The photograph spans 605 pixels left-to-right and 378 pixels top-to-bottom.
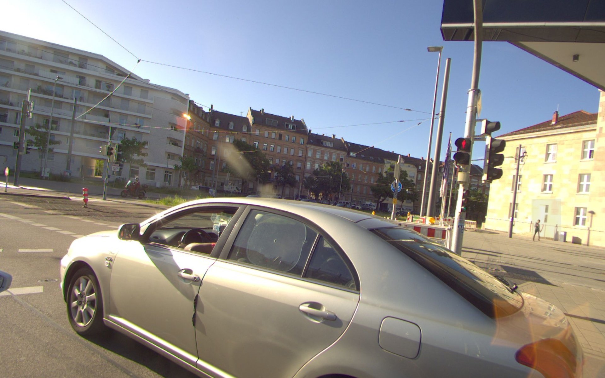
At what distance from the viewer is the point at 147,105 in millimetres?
58869

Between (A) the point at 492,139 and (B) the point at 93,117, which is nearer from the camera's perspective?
(A) the point at 492,139

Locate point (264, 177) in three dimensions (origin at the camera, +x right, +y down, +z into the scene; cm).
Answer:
(-878, -417, 6873)

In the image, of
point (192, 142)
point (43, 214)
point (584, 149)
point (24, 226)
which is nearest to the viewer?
point (24, 226)

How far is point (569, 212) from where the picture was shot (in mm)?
34404

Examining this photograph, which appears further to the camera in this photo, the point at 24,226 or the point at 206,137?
the point at 206,137

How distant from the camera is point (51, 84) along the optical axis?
52.9 meters

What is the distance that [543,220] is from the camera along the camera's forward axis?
3710 centimetres

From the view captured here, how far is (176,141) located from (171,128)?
11.3 ft

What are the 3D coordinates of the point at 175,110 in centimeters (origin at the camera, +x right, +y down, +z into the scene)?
(-2507, -1640, 6097)

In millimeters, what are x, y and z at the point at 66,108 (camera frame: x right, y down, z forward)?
(-41142, -14935, 53990)

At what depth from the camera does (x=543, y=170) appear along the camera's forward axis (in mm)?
37338

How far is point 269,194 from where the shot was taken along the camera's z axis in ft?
238

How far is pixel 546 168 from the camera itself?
37021 mm

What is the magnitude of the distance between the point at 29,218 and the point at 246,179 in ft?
203

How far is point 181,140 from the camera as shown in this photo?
63.6m

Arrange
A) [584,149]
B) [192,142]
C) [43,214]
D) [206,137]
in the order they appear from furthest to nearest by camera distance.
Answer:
[206,137] → [192,142] → [584,149] → [43,214]

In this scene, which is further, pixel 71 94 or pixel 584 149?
pixel 71 94

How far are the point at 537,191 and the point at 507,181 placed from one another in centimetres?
406

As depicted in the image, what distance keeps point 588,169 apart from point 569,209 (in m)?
4.39

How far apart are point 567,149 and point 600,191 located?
250 inches

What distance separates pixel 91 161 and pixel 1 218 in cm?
6303

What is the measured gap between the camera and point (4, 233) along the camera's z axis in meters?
6.93
